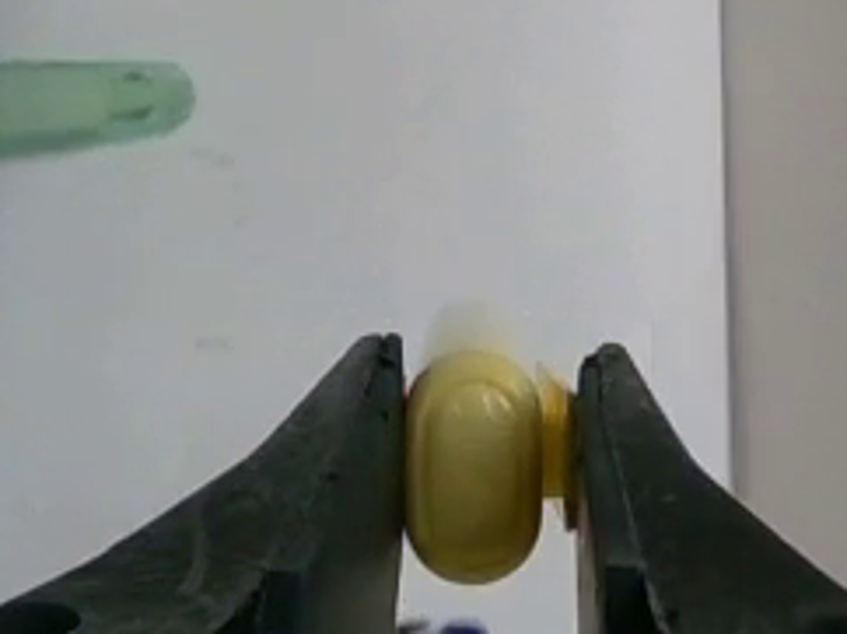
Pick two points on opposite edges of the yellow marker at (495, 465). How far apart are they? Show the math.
Real size ≈ 1.3 cm
Edges: (407, 465), (572, 465)
Size in the image = 572 − 407 = 165 px
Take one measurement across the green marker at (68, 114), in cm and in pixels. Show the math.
Real size ≈ 2.6 cm
Edges: (64, 63), (71, 147)
Size in the image = √((71 − 64)² + (147 − 63)²) = 84 px
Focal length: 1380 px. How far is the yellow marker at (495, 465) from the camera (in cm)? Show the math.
Depth = focal length × real size ÷ size in the image = 1380 × 1.3 ÷ 165 = 10.9 cm
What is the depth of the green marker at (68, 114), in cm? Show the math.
Depth = focal length × real size ÷ size in the image = 1380 × 2.6 ÷ 84 = 42.7 cm
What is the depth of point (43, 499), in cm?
40.6
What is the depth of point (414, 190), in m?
0.548
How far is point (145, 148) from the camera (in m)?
0.454
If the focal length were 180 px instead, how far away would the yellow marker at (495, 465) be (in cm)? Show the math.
Depth = focal length × real size ÷ size in the image = 180 × 1.3 ÷ 165 = 1.4 cm
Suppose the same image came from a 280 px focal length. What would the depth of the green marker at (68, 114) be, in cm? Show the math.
Depth = focal length × real size ÷ size in the image = 280 × 2.6 ÷ 84 = 8.7 cm
